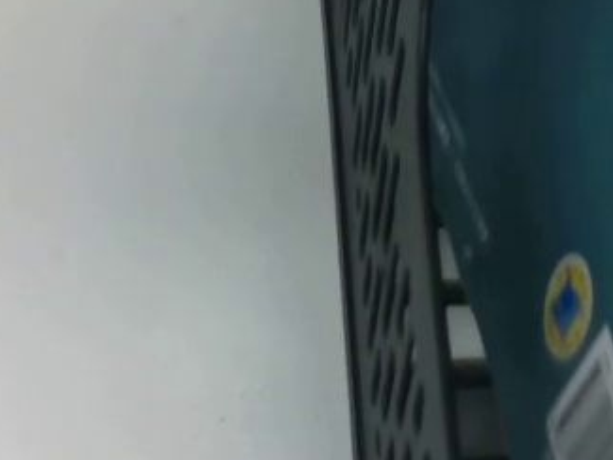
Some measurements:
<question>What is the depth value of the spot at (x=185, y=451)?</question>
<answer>31.7 centimeters from the camera.</answer>
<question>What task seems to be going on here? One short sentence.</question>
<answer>Can't tell from this frame, since no gripper or handling action is visible.</answer>
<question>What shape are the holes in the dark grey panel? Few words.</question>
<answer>Narrow, elongated slots</answer>
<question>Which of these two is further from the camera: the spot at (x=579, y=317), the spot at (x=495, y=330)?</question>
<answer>The spot at (x=495, y=330) is further.</answer>
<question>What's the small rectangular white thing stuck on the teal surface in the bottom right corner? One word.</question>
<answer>Label</answer>
